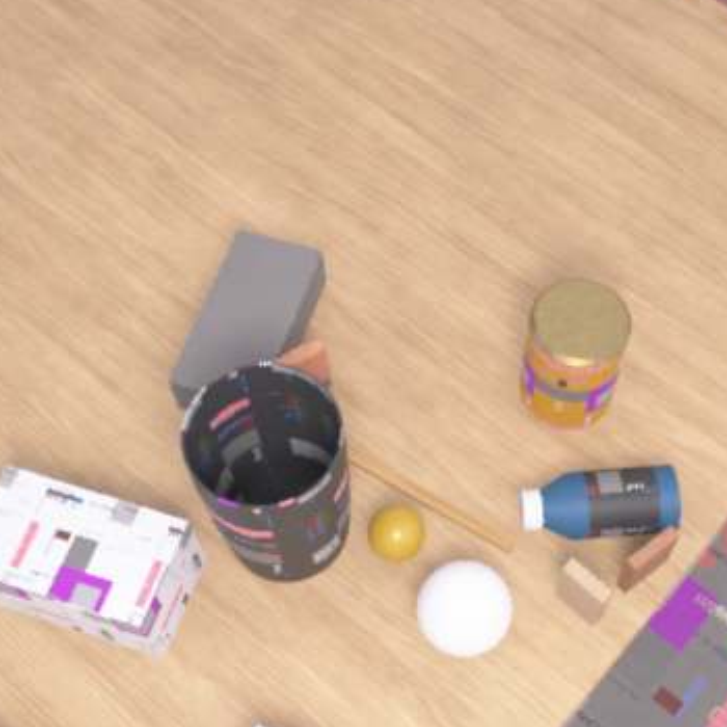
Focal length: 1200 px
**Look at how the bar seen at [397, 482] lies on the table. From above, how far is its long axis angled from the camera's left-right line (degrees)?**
approximately 33°

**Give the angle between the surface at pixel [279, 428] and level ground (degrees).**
approximately 88°

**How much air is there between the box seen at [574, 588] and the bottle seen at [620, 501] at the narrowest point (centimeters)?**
approximately 2.7 centimeters

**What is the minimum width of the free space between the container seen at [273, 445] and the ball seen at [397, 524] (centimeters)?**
approximately 1.4 centimeters

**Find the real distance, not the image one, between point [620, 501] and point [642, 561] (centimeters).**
approximately 5.0 centimeters

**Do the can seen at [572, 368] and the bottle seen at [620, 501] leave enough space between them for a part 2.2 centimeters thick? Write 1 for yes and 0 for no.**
1

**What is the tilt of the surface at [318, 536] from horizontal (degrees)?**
approximately 88°

